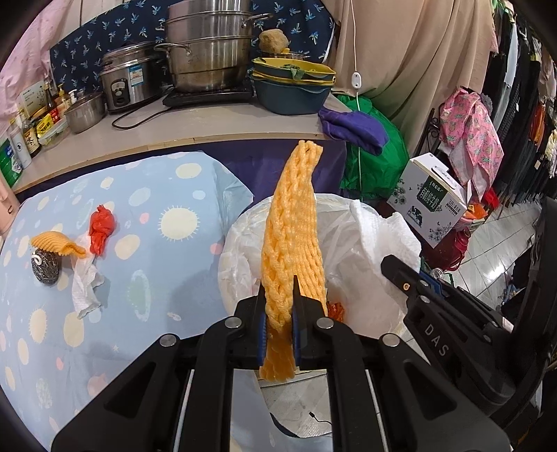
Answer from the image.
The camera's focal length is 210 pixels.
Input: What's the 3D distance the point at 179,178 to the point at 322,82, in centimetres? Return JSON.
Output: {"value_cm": 42.2}
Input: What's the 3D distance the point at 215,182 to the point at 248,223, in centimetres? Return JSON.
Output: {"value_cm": 16.5}
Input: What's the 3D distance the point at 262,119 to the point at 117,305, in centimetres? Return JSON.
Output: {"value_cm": 51.2}
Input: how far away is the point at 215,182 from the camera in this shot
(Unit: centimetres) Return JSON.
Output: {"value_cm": 39.8}
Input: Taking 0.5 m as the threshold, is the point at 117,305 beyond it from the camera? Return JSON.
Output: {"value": false}
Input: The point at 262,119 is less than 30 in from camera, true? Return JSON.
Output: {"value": true}
